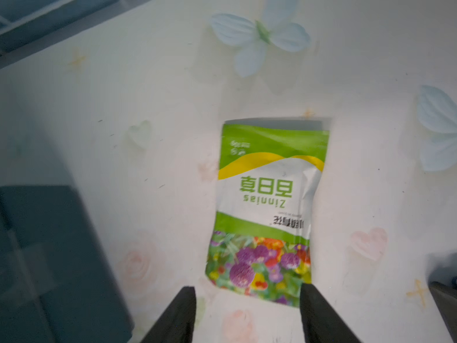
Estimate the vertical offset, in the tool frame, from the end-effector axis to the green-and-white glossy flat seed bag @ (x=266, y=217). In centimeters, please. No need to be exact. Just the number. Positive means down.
5

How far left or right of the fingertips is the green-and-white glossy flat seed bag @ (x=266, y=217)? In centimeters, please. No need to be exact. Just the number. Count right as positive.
3

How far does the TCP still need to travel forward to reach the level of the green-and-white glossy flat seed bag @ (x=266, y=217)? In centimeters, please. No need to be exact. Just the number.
12

